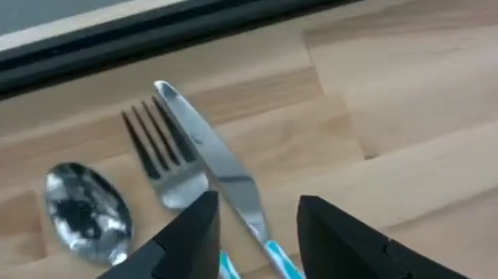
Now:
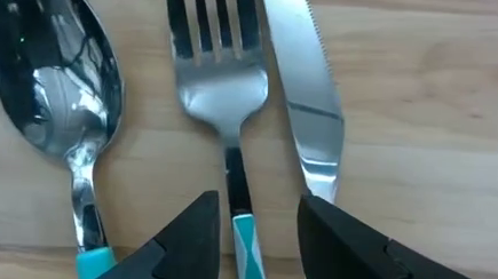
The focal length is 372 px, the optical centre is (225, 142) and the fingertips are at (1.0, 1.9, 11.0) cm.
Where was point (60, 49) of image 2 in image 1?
[91, 202]
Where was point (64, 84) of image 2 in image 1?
[99, 221]
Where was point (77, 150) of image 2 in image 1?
[114, 252]
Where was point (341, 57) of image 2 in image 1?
[239, 149]
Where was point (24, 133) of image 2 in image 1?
[81, 254]
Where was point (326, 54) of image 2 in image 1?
[230, 149]
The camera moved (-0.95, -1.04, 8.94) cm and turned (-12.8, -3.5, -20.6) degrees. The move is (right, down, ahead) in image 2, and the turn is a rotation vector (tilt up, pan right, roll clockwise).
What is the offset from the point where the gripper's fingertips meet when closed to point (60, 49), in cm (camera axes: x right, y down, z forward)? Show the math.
In image 1: (91, 202)
Lens distortion: small
Without the rotation = (91, 202) rotated by (12.8, 3.5, 20.6) degrees = (118, 74)
Parallax in x = 118 - 60 = 58 px
Pixels from centre = 118 - 225 = -107 px
Depth = (focal length * move right - pixels from centre * move ahead) / parallax = (372 * (-0.95) - (-107) * 8.94) / 58 = (-353.4 - (-956.58)) / 58 = 603.18 / 58 = 10.4 cm
Right of the camera = (x - centre x) * depth / focal length = (60 - 225) * 10.4 / 372 = -4.6 cm
Down from the camera = (y - centre y) * depth / focal length = (49 - 142) * 10.4 / 372 = -2.6 cm
From the fingertips = (right, down, depth) - fingertips = (-4.6, -2.6, 10.4) - (1.0, 1.9, 11.0) = (-5.6, -4.5, -0.6) cm
Would the fingertips close on that exact spot? no
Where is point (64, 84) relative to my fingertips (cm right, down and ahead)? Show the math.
In image 1: (99, 221)
Lens distortion: small
Without the rotation = (99, 221) rotated by (12.8, 3.5, 20.6) degrees = (120, 94)
Parallax in x = 120 - 64 = 56 px
Pixels from centre = 120 - 225 = -105 px
Depth = (focal length * move right - pixels from centre * move ahead) / parallax = (372 * (-0.95) - (-105) * 8.94) / 56 = (-353.4 - (-938.7)) / 56 = 585.3 / 56 = 10.5 cm
Right of the camera = (x - centre x) * depth / focal length = (64 - 225) * 10.5 / 372 = -4.5 cm
Down from the camera = (y - centre y) * depth / focal length = (84 - 142) * 10.5 / 372 = -1.6 cm
From the fingertips = (right, down, depth) - fingertips = (-4.5, -1.6, 10.5) - (1.0, 1.9, 11.0) = (-5.5, -3.5, -0.5) cm
Would the fingertips close on that exact spot? no
